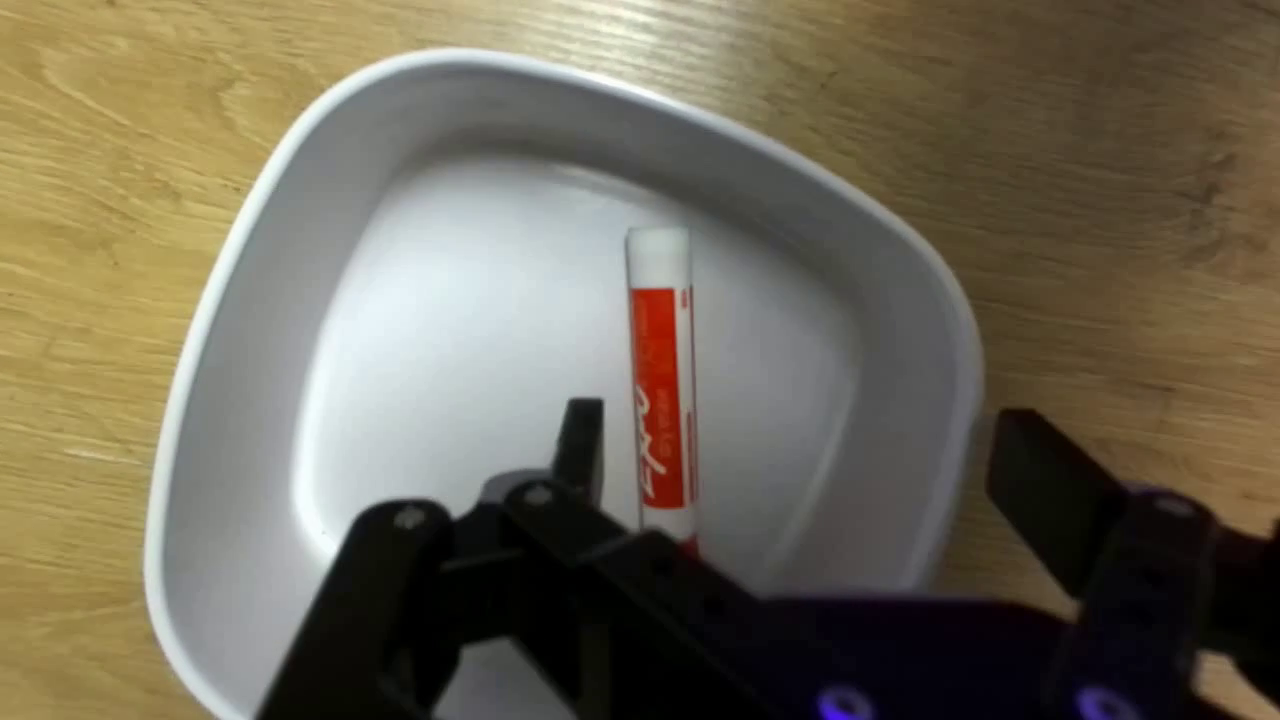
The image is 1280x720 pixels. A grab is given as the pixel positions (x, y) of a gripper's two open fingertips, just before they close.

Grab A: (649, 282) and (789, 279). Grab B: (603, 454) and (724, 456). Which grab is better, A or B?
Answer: B

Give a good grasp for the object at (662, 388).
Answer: [[595, 376], [728, 367]]

